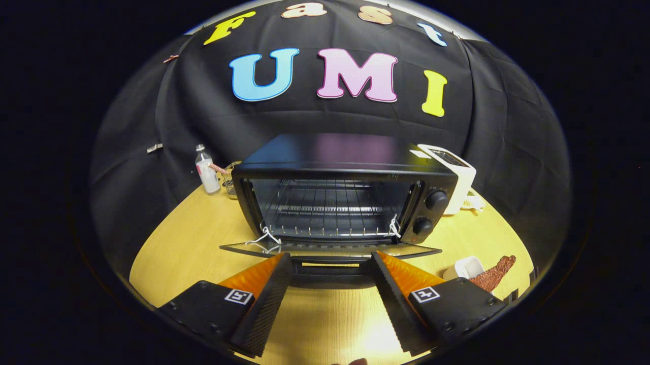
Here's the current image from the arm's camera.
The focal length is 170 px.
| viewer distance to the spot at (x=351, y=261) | 13.4 cm. |
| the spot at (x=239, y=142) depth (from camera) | 67.0 cm. |
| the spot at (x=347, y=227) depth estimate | 30.6 cm. |
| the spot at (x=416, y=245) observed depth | 27.5 cm. |
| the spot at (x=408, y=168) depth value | 20.2 cm. |
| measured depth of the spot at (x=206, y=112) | 54.5 cm. |
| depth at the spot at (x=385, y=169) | 19.5 cm. |
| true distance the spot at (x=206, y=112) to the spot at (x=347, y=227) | 83.9 cm. |
